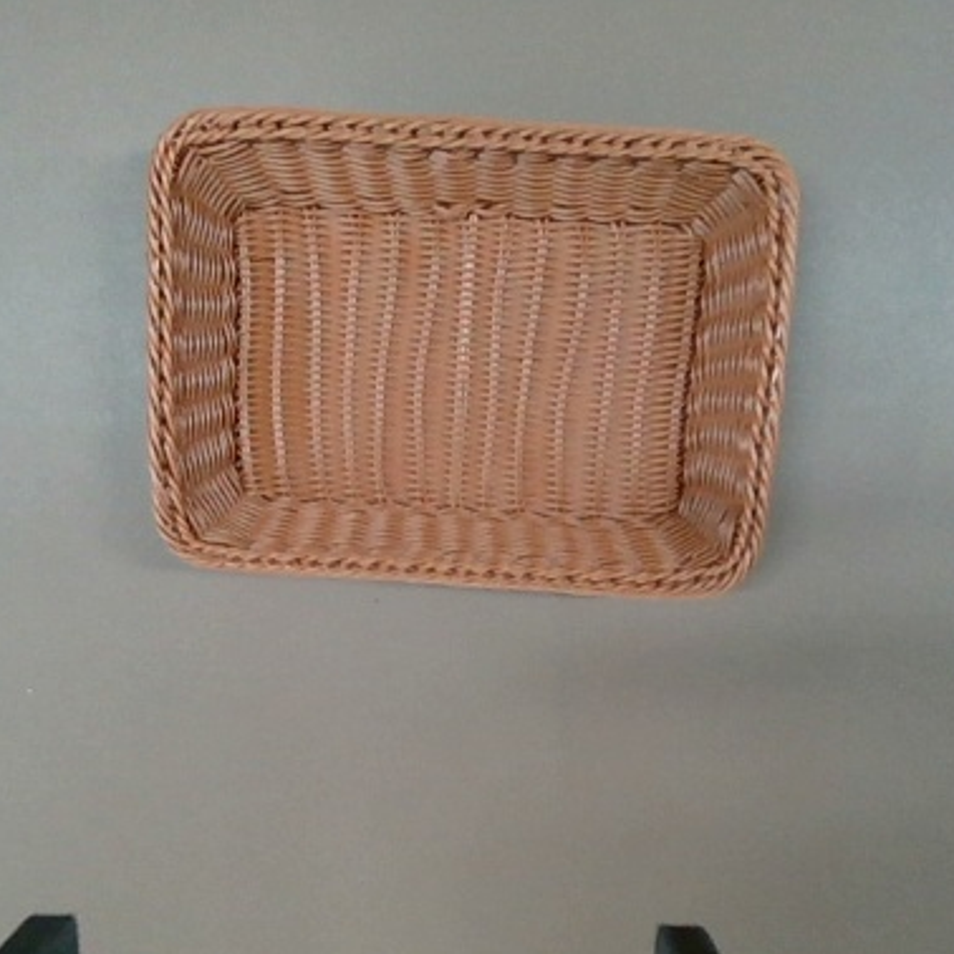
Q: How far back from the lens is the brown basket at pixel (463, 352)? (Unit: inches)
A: 23 inches
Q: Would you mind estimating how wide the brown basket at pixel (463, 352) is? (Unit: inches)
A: 10 inches
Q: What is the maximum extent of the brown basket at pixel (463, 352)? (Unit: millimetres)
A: 344 millimetres
